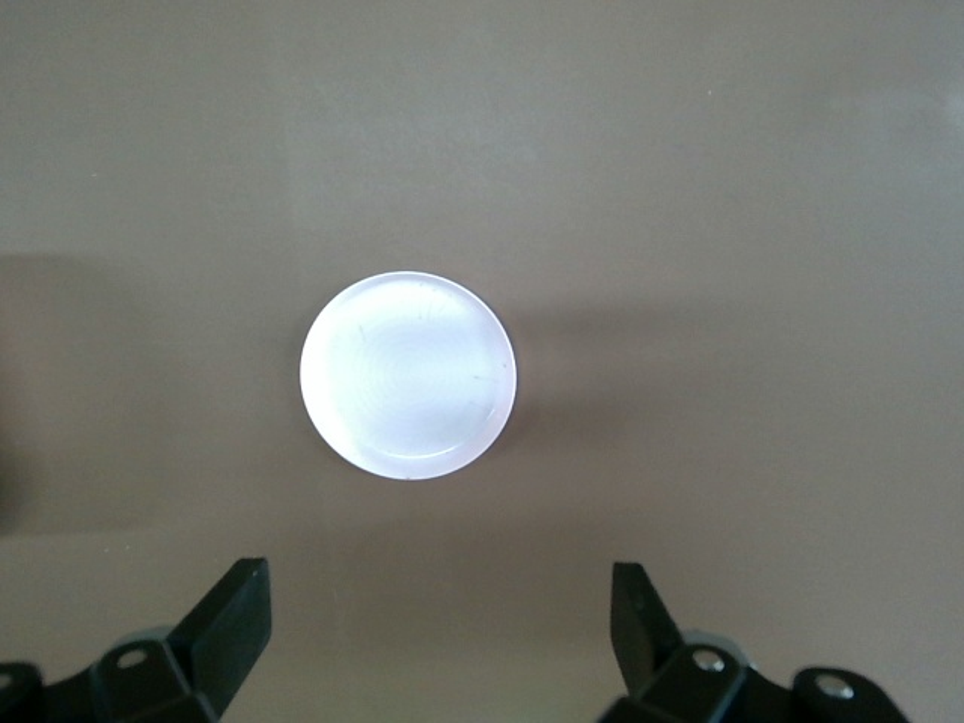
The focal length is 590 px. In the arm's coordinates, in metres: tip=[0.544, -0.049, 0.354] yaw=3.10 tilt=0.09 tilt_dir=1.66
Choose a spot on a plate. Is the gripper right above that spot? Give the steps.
Plate: at (407, 354)
Spot straight below the gripper: (464, 349)
Gap right in the image: about -0.050 m
Gap up in the image: about -0.004 m
Image right, in the arm's axes = (cos(yaw), sin(yaw)) = (cos(3.10), sin(3.10)) = (-0.999, 0.042)
Image up, in the arm's axes = (-sin(yaw), cos(yaw)) = (-0.042, -0.999)
Move = gap right * image right + gap up * image up = -0.050 * (-0.999, 0.042) + (-0.004) * (-0.042, -0.999) = (0.050, 0.002) m
Target = tip + move = (0.544, -0.049) + (0.050, 0.002) = (0.594, -0.047) m
Distance to move = sqrt(0.050^2 + 0.002^2) = 0.050 m
Lined up (within 0.02 m)? 0.050 >= 0.02, so no
